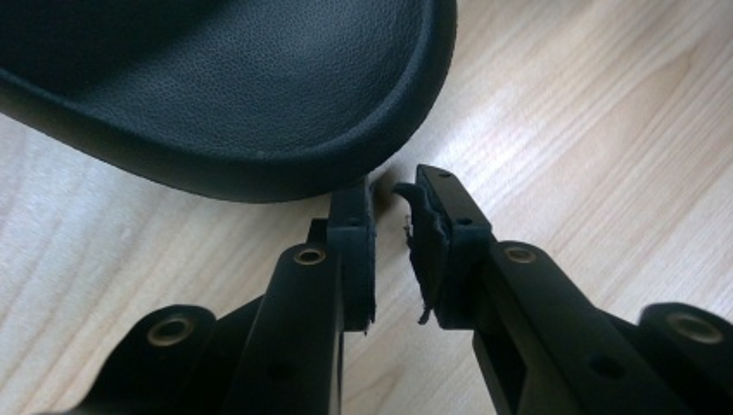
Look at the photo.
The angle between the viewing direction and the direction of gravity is 9°.
